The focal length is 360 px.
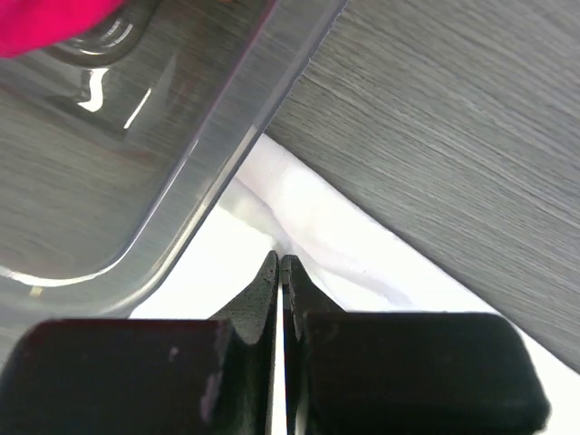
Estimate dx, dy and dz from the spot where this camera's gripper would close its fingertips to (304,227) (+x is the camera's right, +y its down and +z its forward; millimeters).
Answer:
(11, -14, 49)

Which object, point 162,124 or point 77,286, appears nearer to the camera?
point 162,124

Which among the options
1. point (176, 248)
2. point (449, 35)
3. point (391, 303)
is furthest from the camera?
point (391, 303)

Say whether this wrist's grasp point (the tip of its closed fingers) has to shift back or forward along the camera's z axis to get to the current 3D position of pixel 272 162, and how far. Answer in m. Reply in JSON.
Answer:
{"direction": "forward", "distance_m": 0.035}

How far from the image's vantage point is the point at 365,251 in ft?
0.678

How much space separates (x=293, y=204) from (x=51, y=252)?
136 millimetres

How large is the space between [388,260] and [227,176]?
105 millimetres

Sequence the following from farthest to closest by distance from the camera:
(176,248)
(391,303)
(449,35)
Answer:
1. (391,303)
2. (176,248)
3. (449,35)

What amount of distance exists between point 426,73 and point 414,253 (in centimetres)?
9.9

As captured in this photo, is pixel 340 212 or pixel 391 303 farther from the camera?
pixel 391 303

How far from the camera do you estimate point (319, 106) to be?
0.582ft

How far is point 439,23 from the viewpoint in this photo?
0.168 meters

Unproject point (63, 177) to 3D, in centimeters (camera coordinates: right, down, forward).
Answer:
(-11.6, -2.2, 18.0)

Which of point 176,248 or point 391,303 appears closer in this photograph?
point 176,248

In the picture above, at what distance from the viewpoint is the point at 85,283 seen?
0.202 m

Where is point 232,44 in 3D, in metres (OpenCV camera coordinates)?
(-0.027, -0.081, 0.164)

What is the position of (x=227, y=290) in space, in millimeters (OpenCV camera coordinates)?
(-37, 41, 208)

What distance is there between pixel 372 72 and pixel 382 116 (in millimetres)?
22

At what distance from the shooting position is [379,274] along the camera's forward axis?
0.697 feet

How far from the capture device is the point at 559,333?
243mm

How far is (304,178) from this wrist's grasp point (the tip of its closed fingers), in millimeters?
58

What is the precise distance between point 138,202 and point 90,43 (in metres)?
0.077

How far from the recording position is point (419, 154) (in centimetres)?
19.0

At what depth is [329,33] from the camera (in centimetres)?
16.6

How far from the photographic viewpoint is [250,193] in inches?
7.46

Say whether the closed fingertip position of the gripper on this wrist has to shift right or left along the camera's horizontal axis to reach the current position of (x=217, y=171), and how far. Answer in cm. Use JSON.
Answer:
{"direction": "left", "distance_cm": 3.5}

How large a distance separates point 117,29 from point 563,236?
268 mm
